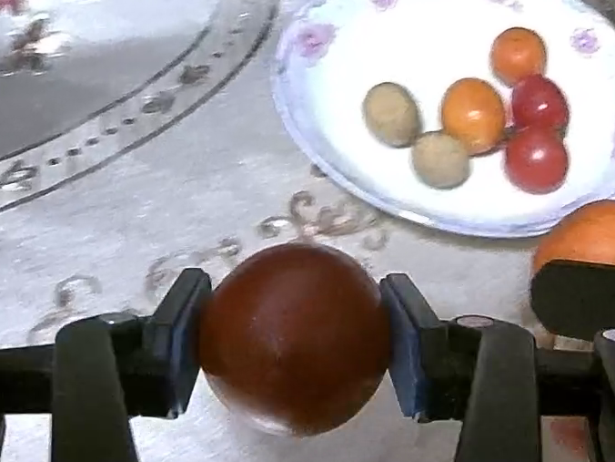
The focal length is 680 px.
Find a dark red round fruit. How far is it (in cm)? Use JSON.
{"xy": [294, 341], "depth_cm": 11.7}
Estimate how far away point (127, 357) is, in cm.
10.2
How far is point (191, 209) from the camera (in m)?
0.287
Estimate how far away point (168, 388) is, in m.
0.100
